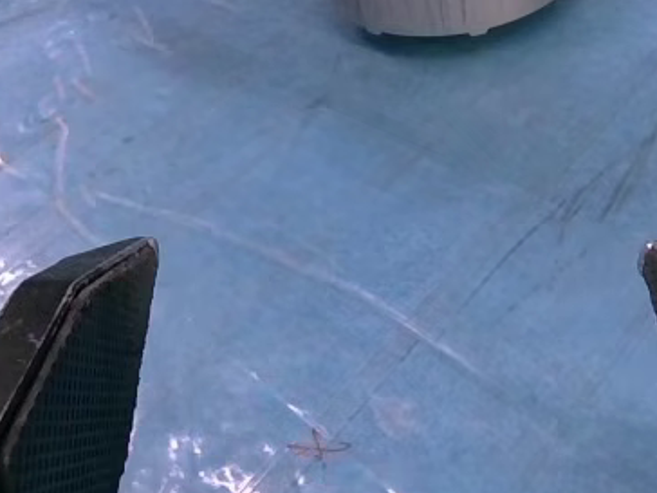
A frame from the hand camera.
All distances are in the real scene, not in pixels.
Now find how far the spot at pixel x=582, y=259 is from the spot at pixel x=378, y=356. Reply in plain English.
Straight-line distance, the spot at pixel x=378, y=356 to the spot at pixel x=582, y=259: 5.5cm.
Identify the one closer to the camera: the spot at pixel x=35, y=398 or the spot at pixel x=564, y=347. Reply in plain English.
The nearer to the camera, of the spot at pixel x=35, y=398 and the spot at pixel x=564, y=347, is the spot at pixel x=35, y=398.
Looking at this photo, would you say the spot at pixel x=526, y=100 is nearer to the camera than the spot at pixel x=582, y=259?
No.
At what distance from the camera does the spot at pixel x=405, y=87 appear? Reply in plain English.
The spot at pixel x=405, y=87 is at a depth of 23.0cm.
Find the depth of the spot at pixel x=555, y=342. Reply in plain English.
From the viewpoint of this photo, the spot at pixel x=555, y=342 is 16.1cm away.
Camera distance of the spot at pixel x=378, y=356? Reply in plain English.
Looking through the camera, the spot at pixel x=378, y=356 is about 16.8cm away.
